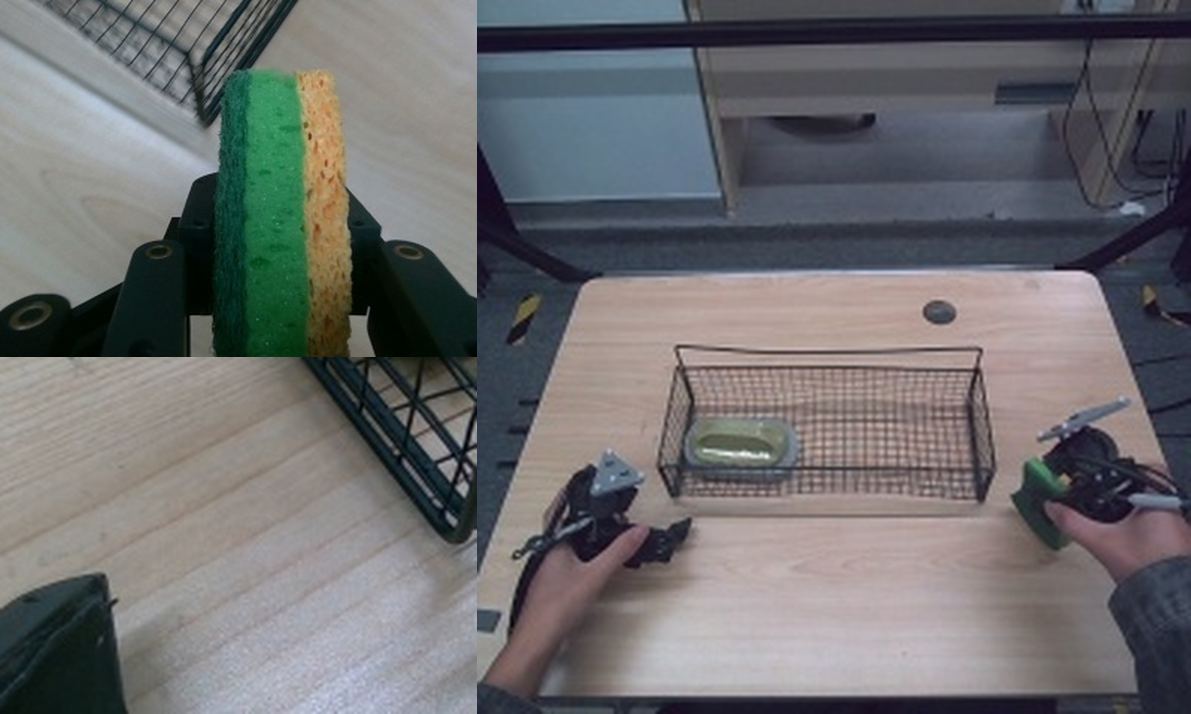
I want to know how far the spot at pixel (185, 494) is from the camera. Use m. 0.121 metres.
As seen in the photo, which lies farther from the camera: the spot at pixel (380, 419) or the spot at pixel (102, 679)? The spot at pixel (380, 419).
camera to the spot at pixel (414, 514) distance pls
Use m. 0.110 metres.
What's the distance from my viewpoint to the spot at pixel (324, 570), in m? 0.108 metres.
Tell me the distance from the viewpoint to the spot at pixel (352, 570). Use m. 0.107 metres.
